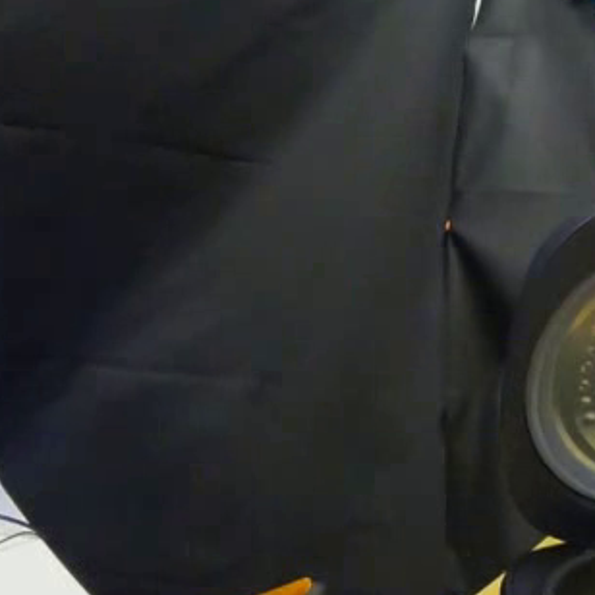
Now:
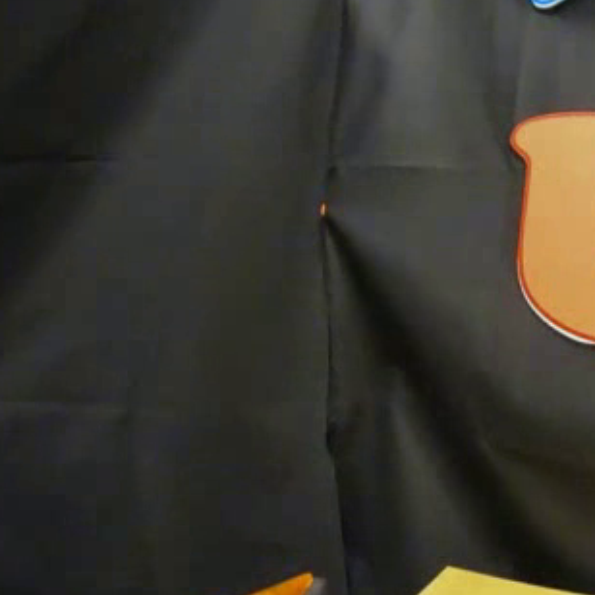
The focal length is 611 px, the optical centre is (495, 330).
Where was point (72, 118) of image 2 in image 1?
[241, 121]
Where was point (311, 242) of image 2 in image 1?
[436, 253]
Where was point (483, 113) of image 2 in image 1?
[587, 148]
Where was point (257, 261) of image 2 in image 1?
[388, 264]
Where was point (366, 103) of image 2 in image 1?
[484, 141]
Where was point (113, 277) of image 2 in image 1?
[263, 261]
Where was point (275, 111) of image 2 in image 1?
[408, 141]
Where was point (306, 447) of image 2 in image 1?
[416, 433]
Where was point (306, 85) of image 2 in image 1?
[432, 123]
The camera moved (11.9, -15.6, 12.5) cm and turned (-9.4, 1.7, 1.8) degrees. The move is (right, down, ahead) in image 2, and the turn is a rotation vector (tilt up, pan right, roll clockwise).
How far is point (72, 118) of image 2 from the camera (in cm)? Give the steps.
Match in image 1: (241, 121)
Lens distortion: too large to triangulate
Depth by eye ≈ 57.8 cm
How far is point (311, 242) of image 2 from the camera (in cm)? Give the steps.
Match in image 1: (436, 253)
Lens distortion: too large to triangulate
Depth by eye ≈ 82.1 cm
